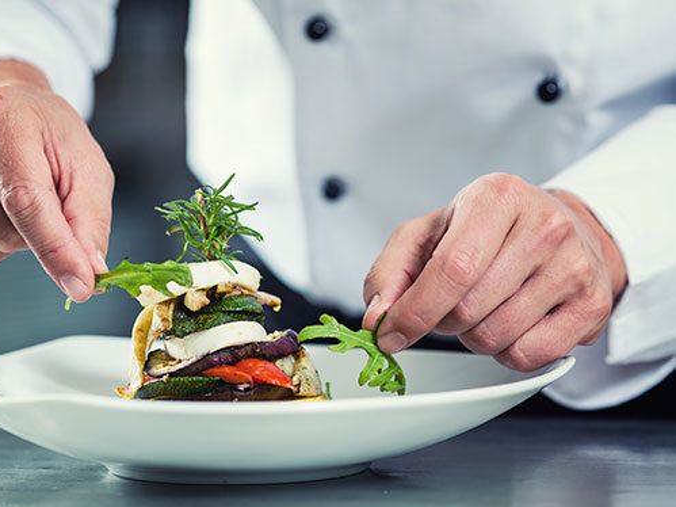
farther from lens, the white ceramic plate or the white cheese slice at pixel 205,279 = white cheese slice
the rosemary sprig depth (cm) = 68.0
